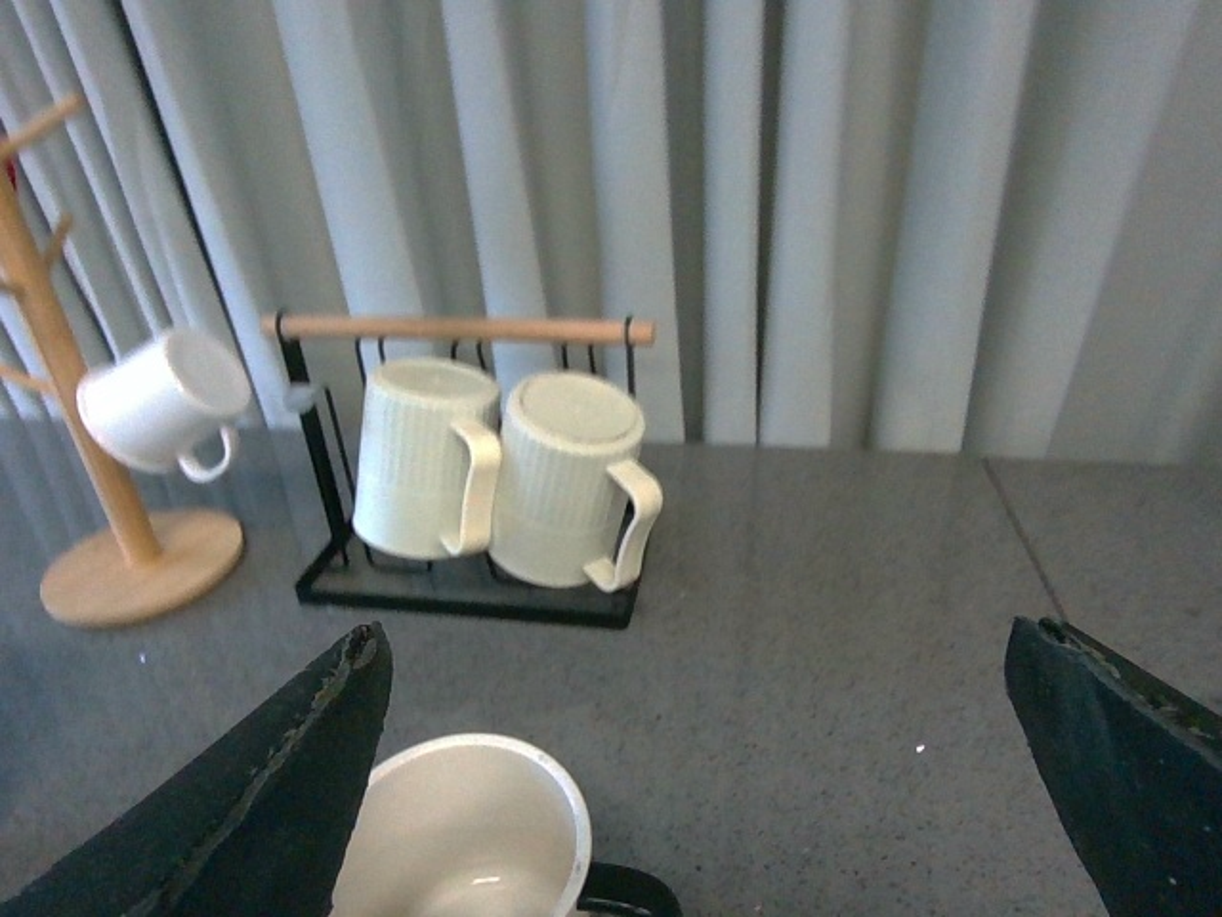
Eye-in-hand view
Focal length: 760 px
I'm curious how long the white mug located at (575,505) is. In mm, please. Approx. 120 millimeters
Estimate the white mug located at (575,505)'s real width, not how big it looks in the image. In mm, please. Approx. 83 millimeters
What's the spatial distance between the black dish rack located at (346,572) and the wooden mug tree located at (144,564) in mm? Approx. 148 millimeters
